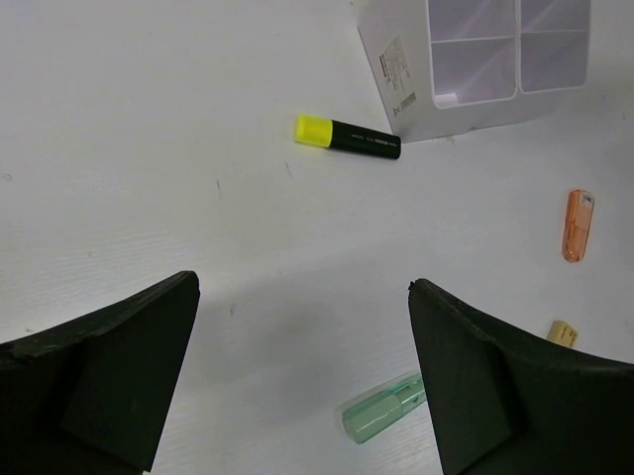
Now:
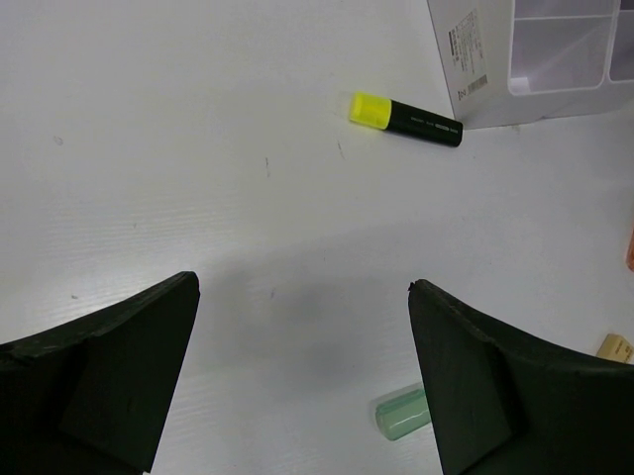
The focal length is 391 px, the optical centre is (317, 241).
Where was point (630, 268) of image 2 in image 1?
[566, 258]
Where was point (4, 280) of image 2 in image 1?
out of view
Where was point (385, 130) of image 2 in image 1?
[329, 148]
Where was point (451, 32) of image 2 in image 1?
[381, 56]
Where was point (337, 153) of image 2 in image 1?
[285, 172]
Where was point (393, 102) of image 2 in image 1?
[334, 122]
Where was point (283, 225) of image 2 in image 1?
[238, 243]
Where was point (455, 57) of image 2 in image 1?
[387, 79]
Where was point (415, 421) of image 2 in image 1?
[380, 422]
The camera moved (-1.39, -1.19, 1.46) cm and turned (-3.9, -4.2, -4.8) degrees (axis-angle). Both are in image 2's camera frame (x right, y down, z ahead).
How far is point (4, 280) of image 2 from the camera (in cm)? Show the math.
In image 1: out of view, so can't triangulate
Depth ≈ 26.5 cm
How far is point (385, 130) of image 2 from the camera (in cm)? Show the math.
In image 1: (329, 148)
Lens distortion: small
Corrected for the turn = (329, 148) rotated by (3.9, 4.2, 4.8) degrees = (367, 121)
Disparity in x = 367 - 385 = -18 px
Pixels from centre = 367 - 317 = 50 px
Depth = (focal length × move right - pixels from centre × move ahead) / disparity = (391 × (-1.39) - 50 × 1.46) / (-18) = (-543.49 - 73) / (-18) = -616.49 / (-18) = 34.2 cm
